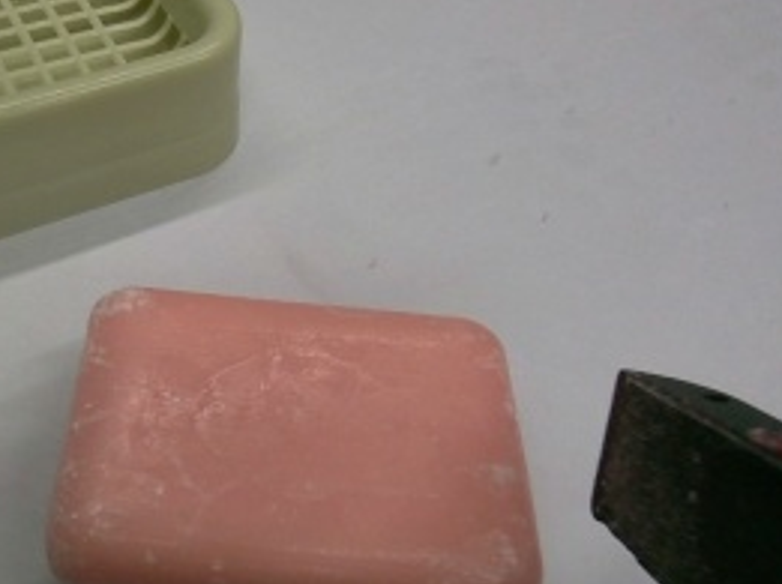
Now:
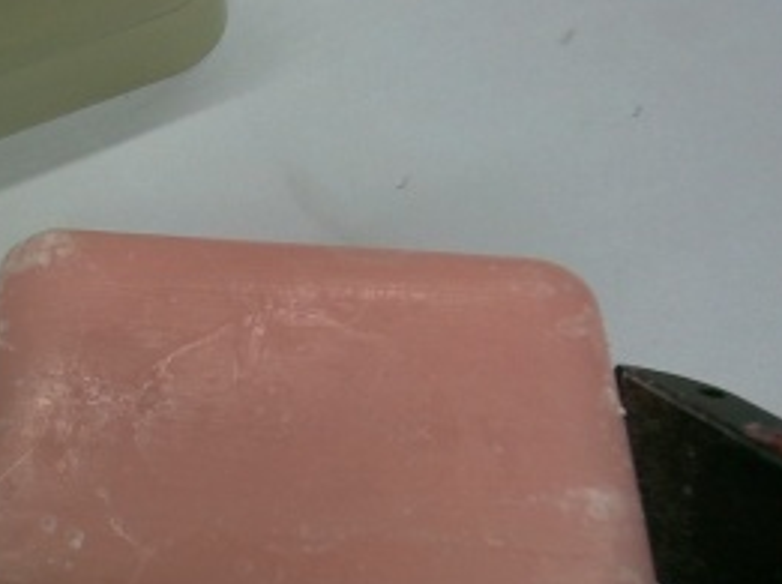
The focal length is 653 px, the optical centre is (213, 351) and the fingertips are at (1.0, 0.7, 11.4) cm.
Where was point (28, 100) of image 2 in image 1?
[90, 191]
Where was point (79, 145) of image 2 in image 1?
[127, 225]
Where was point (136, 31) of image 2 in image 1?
[174, 145]
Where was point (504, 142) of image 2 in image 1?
[446, 236]
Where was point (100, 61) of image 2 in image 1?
[146, 165]
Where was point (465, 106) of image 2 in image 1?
[418, 208]
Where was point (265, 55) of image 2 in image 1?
[267, 164]
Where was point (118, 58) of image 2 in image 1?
[159, 163]
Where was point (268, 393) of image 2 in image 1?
[284, 399]
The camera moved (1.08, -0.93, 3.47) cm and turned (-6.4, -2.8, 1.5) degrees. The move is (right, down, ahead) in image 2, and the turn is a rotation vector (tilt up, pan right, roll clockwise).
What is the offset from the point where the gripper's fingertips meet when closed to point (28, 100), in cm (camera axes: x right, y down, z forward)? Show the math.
Same point in image 1: (90, 191)
Lens distortion: small
Without the rotation = (90, 191) rotated by (6.4, 2.8, -1.5) degrees = (114, 116)
Parallax in x = 114 − 28 = 86 px
Pixels from centre = 114 − 213 = -99 px
Depth = (focal length × move right − pixels from centre × move ahead) ÷ parallax = (653 × 1.08 − (-99) × 3.47) ÷ 86 = (705.24 − (-343.53)) ÷ 86 = 1048.77 ÷ 86 = 12.2 cm
Right of the camera = (x − centre x) × depth ÷ focal length = (28 − 213) × 12.2 ÷ 653 = -3.5 cm
Down from the camera = (y − centre y) × depth ÷ focal length = (100 − 351) × 12.2 ÷ 653 = -4.7 cm
Offset = (right, down, depth) − fingertips = (-3.5, -4.7, 12.2) − (1.0, 0.7, 11.4) = (-4.5, -5.4, 0.8) cm
Would closing now pinch that exact spot? no
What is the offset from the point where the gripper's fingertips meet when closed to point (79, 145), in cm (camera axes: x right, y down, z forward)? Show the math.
Same point in image 1: (127, 225)
Lens distortion: small
Without the rotation = (127, 225) rotated by (6.4, 2.8, -1.5) degrees = (153, 150)
Parallax in x = 153 − 79 = 74 px
Pixels from centre = 153 − 213 = -60 px
Depth = (focal length × move right − pixels from centre × move ahead) ÷ parallax = (653 × 1.08 − (-60) × 3.47) ÷ 74 = (705.24 − (-208.2)) ÷ 74 = 913.44 ÷ 74 = 12.3 cm
Right of the camera = (x − centre x) × depth ÷ focal length = (79 − 213) × 12.3 ÷ 653 = -2.5 cm
Down from the camera = (y − centre y) × depth ÷ focal length = (145 − 351) × 12.3 ÷ 653 = -3.9 cm
Offset = (right, down, depth) − fingertips = (-2.5, -3.9, 12.3) − (1.0, 0.7, 11.4) = (-3.5, -4.6, 0.9) cm
Would closing now pinch that exact spot? no
